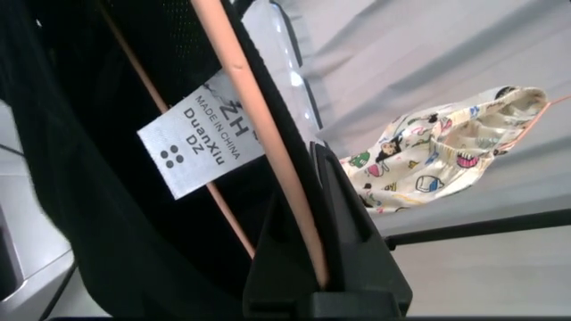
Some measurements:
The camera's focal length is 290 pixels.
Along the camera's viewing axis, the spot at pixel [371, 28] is 141.4 cm out.
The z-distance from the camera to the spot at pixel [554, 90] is 93.0 cm.
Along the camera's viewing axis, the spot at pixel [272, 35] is 174.2 cm out.
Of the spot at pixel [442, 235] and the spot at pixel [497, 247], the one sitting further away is the spot at pixel [497, 247].
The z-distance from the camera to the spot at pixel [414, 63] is 127.2 cm.
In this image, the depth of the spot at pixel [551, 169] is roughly 93.3 cm.
